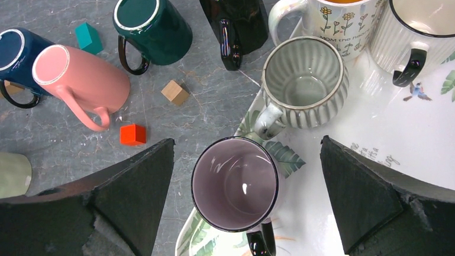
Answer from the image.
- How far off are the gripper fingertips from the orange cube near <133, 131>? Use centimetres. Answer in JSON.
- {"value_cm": 26.9}
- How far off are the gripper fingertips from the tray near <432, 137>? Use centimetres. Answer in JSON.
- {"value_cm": 26.2}
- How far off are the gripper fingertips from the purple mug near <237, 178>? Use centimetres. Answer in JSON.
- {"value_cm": 19.1}
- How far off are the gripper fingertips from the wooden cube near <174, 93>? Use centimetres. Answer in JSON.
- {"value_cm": 24.5}
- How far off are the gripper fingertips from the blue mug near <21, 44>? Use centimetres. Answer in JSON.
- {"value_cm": 42.0}
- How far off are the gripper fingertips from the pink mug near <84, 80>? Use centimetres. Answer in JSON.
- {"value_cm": 29.7}
